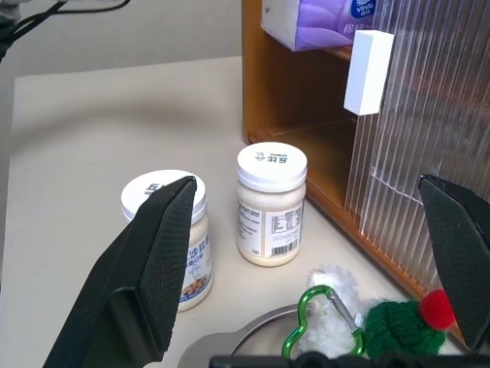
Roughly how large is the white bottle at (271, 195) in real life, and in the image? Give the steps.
Real size: about 10.1 cm
Edge pixels: (271, 266), (272, 143)
Size in pixels = sqrt((272 - 271)^2 + (266 - 143)^2) = 123 px
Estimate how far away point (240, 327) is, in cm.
27.6
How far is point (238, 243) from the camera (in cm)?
33.0
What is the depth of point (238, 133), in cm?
50.6
